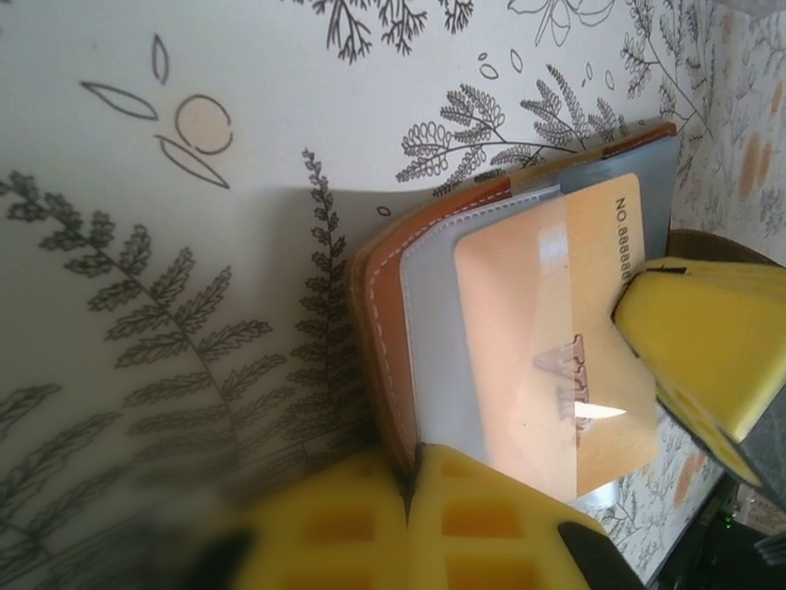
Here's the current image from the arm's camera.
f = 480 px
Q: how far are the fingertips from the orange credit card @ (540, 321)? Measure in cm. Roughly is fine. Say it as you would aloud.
five centimetres
